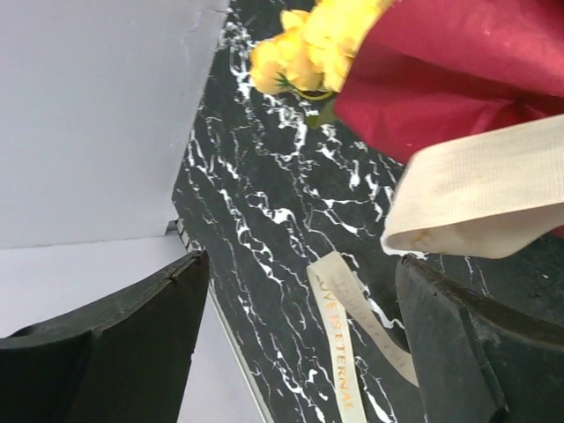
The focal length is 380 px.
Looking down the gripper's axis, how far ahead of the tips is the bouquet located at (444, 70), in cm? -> Approx. 6.2 centimetres.
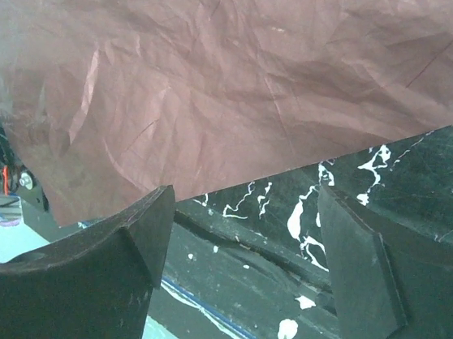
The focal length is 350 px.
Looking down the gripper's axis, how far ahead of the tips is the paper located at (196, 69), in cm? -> Approx. 9.2 centimetres.
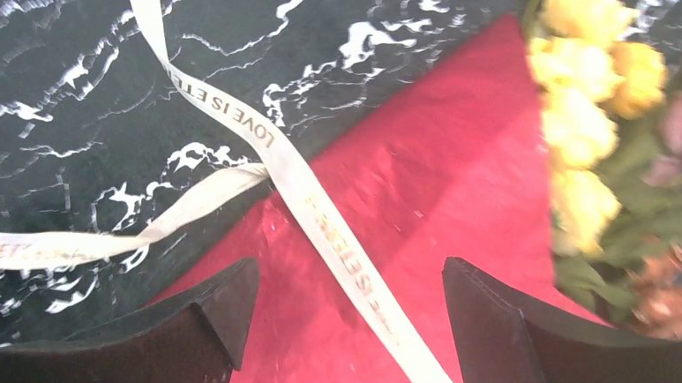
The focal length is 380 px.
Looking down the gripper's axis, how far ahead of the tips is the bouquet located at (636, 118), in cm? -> Approx. 14.8 centimetres.
